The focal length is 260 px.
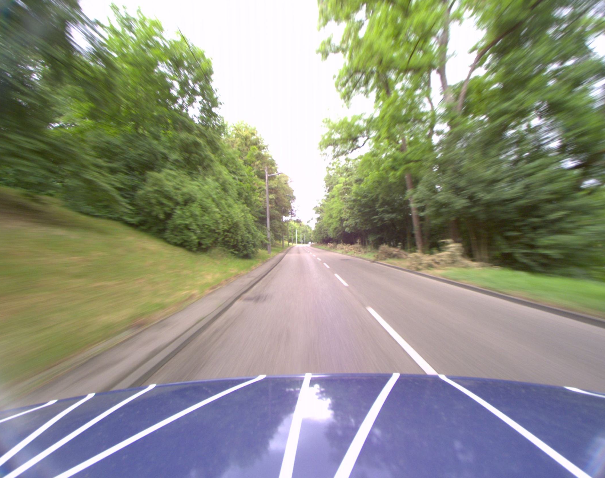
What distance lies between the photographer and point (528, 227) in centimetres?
1061

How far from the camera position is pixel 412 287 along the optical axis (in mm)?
8657

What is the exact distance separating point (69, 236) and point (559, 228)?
17.6 meters

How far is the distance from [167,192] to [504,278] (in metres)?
14.2

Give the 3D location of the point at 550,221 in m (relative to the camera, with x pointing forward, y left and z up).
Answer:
(9.10, -8.89, 0.63)

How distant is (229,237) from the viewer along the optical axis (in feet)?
54.2

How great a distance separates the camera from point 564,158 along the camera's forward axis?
963 centimetres

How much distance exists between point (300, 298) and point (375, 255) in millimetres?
13766

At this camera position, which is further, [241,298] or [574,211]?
[574,211]

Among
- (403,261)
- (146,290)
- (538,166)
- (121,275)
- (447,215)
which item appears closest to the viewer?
(146,290)

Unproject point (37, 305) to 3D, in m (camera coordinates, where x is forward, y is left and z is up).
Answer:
(4.68, 4.66, -1.18)

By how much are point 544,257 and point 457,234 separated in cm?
347

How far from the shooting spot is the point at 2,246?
251 inches

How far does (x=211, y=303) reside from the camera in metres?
7.05

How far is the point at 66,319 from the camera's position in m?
4.58

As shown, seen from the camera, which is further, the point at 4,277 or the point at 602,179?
the point at 602,179

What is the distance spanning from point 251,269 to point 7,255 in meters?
8.73

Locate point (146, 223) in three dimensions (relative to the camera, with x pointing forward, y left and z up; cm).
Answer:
(1431, 843, 84)

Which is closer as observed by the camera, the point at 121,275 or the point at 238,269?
the point at 121,275

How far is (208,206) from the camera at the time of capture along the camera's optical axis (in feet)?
46.4

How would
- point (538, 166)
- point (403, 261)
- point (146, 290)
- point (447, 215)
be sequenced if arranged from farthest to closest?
point (403, 261), point (447, 215), point (538, 166), point (146, 290)

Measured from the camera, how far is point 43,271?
5919mm

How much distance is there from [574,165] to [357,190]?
49.1 feet
